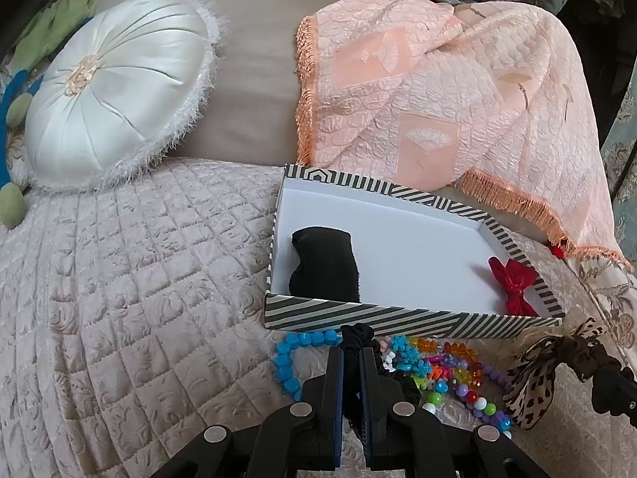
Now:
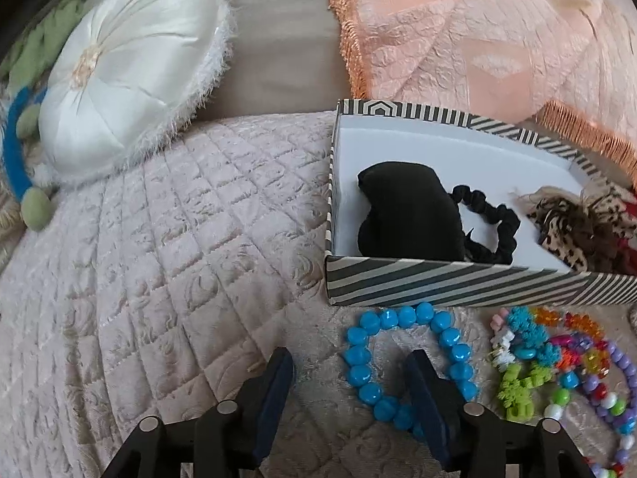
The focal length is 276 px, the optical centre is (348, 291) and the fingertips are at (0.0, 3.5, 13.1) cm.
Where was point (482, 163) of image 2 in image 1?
[397, 225]
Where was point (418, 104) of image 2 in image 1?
[349, 174]
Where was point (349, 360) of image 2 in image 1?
[278, 363]
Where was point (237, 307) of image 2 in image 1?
[198, 323]
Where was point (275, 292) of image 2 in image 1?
[226, 316]
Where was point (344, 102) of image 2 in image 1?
[289, 167]
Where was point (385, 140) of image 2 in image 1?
[319, 203]
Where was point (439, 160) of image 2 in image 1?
[360, 222]
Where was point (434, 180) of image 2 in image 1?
[347, 245]
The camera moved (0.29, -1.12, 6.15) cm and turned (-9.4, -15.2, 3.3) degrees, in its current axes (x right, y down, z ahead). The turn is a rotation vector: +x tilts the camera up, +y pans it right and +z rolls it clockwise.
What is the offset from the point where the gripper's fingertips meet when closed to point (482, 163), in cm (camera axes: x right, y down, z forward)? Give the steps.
Same point in image 1: (397, 225)
Lens distortion: too large to triangulate
Depth by eye ≈ 23.2 cm
Right of the camera ≈ 13.5 cm
Down from the camera ≈ -12.9 cm
Offset = (right, down, depth) - fingertips = (13.5, -12.9, 23.2) - (0.0, 3.5, 13.1) = (13.5, -16.4, 10.1) cm
Between the fingers? no
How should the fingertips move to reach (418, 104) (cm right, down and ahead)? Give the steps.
Same point in image 1: (349, 174)
Lens distortion: too large to triangulate
Depth by eye ≈ 23.7 cm
Right of the camera ≈ 7.4 cm
Down from the camera ≈ -19.8 cm
Offset = (right, down, depth) - fingertips = (7.4, -19.8, 23.7) - (0.0, 3.5, 13.1) = (7.4, -23.3, 10.6) cm
Between the fingers? no
